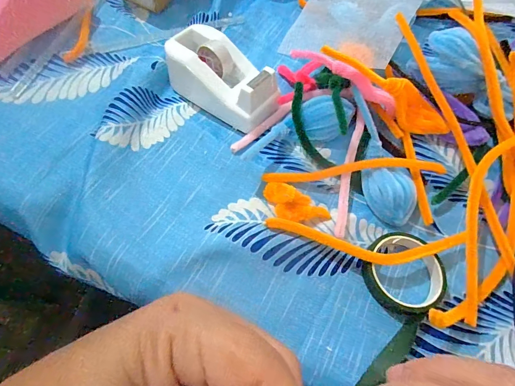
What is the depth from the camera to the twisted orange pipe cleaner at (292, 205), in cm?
25.2
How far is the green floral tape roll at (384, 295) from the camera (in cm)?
23.2
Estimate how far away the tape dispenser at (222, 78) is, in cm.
29.7
